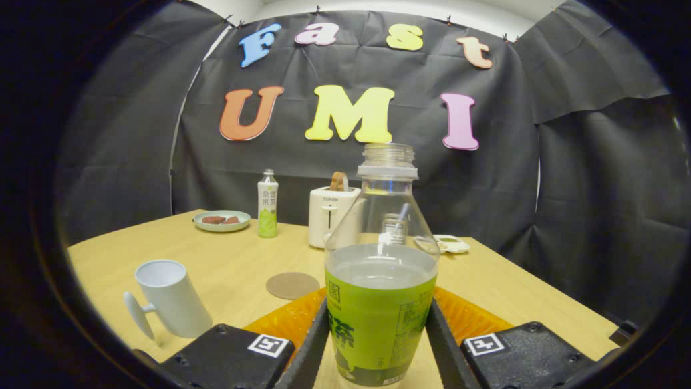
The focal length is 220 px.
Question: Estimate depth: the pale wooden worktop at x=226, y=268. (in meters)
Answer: 0.36

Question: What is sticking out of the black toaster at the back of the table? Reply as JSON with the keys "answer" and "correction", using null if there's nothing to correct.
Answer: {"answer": "a slice of what looks like bread", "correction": "The toaster is white, not black."}

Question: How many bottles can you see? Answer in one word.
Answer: Two

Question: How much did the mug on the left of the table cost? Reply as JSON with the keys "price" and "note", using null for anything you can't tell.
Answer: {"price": null, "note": "The mug's price can't be told from the photo."}

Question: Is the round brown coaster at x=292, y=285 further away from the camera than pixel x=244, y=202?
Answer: nope

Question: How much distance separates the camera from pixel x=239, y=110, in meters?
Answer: 0.86

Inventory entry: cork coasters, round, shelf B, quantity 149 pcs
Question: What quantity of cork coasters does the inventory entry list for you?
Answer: 149 pcs

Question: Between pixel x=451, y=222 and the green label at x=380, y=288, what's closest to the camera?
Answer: green label at x=380, y=288

